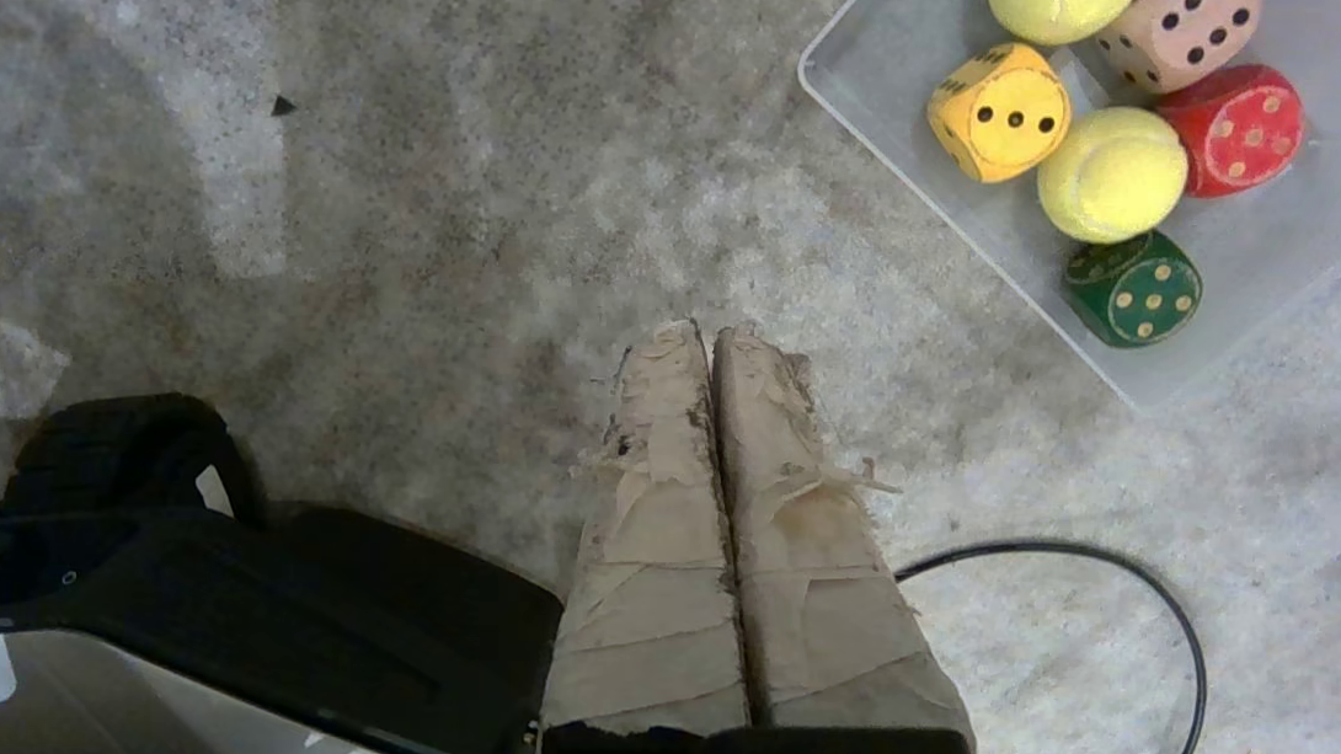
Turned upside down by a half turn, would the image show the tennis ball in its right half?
no
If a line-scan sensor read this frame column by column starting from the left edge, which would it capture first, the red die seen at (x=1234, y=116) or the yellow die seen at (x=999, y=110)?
the yellow die
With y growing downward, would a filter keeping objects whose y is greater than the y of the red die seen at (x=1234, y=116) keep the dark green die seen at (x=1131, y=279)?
yes
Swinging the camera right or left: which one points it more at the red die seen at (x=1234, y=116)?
right
